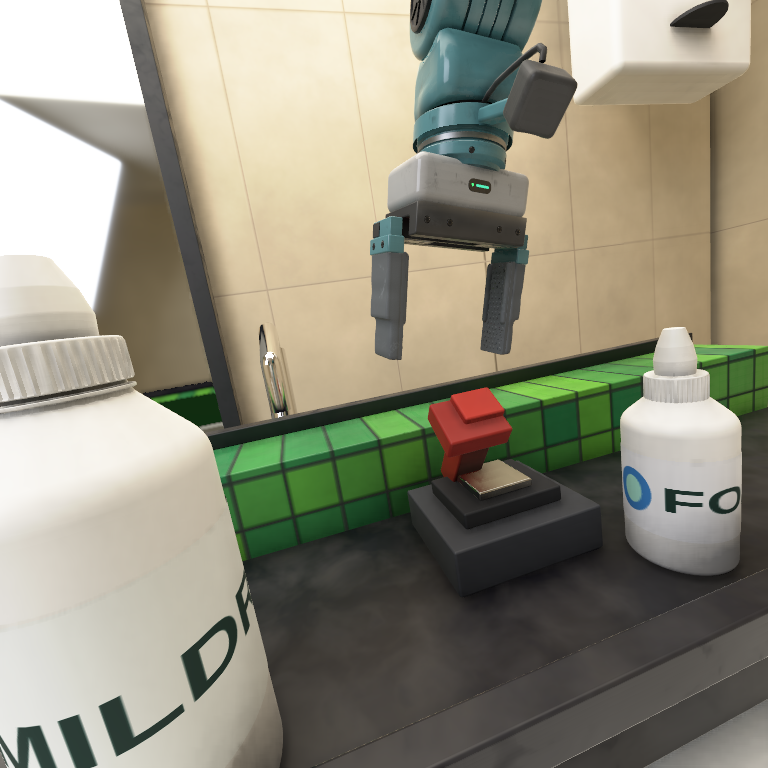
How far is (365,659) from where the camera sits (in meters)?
0.23

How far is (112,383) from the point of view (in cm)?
14.0

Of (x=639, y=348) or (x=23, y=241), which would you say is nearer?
(x=639, y=348)

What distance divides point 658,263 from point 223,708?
148.9 centimetres

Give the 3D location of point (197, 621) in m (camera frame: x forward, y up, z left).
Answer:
(0.136, -0.091, 0.072)

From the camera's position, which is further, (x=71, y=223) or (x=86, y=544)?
(x=71, y=223)

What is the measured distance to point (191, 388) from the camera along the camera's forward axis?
80.6cm

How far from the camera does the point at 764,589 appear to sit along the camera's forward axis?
198 millimetres

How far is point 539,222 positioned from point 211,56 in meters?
0.90

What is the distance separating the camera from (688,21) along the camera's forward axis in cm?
72.8

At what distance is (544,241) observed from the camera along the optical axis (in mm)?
1041

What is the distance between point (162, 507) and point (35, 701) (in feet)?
0.21

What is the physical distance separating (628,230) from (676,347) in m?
1.13

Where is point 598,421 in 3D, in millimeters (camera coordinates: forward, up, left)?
(444, -47, -268)

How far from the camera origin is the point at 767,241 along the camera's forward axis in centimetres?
108.5

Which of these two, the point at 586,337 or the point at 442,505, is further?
the point at 586,337

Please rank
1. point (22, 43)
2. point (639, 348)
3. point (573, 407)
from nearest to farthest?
1. point (573, 407)
2. point (639, 348)
3. point (22, 43)

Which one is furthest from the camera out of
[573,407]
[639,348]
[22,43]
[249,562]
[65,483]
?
[22,43]

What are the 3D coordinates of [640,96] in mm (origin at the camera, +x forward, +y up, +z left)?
(835, 676, -603)

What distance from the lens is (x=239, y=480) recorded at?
343 mm

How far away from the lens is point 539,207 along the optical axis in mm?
1023

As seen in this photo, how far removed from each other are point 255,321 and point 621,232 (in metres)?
1.12

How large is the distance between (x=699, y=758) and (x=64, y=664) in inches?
12.94
